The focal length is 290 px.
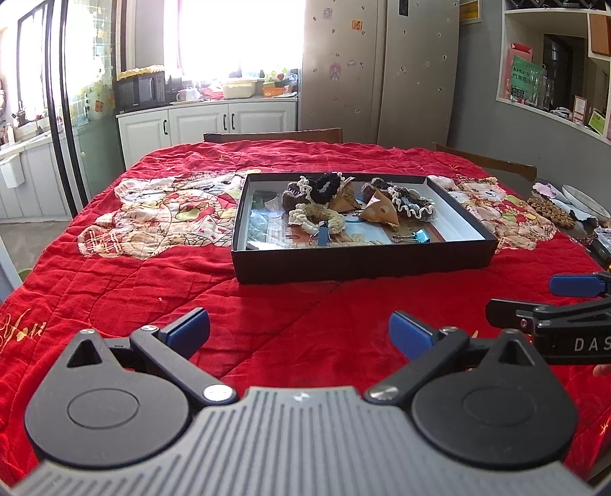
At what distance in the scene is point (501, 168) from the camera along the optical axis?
849 millimetres

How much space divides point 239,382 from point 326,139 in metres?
0.83

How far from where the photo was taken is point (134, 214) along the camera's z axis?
40.3 centimetres

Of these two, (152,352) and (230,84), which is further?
(230,84)

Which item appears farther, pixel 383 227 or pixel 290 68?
pixel 290 68

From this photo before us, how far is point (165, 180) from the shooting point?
51.4 centimetres

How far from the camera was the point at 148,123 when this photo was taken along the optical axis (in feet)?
5.65

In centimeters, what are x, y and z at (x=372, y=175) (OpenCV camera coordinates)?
(11.8, -11.4, 46.5)

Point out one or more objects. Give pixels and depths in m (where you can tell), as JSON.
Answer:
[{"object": "cork trivet", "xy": [552, 212]}, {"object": "shallow black box", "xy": [363, 263], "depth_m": 0.288}, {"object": "red quilt", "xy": [153, 298], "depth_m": 0.262}]

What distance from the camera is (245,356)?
0.21m

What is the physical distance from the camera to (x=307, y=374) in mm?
202

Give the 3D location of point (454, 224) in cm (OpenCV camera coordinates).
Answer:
(22.8, -2.8, 38.4)

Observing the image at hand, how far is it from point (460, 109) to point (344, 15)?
0.88 meters

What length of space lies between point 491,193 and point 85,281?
0.76 meters

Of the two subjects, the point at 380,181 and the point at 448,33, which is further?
the point at 448,33

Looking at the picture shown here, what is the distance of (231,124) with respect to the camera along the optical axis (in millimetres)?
1785

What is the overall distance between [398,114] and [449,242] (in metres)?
1.42

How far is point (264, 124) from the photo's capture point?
5.900 ft
